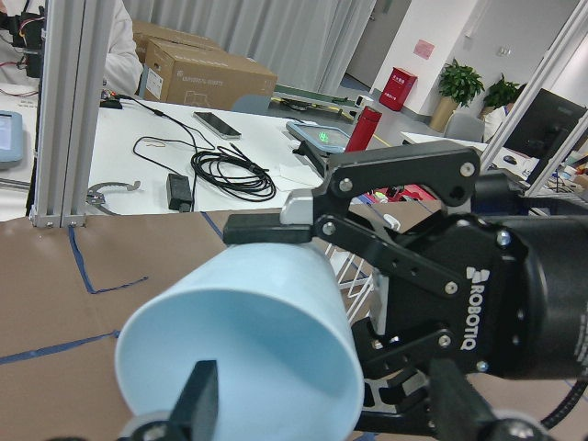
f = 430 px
The spot at pixel [241, 338] is at a depth of 19.2 centimeters.
In this image, the depth of the spot at pixel [160, 150] is roughly 109.8 centimeters.
Judging by eye, the spot at pixel [276, 325] is 20.3 centimeters from the camera.
In camera coordinates, the spot at pixel [461, 251] has a depth of 18.1 centimeters.
The camera sees the spot at pixel [346, 162] at a depth of 17.3 centimeters.
Measured from the camera, the closer of the spot at pixel [26, 158] and the spot at pixel [137, 133] is the spot at pixel [26, 158].
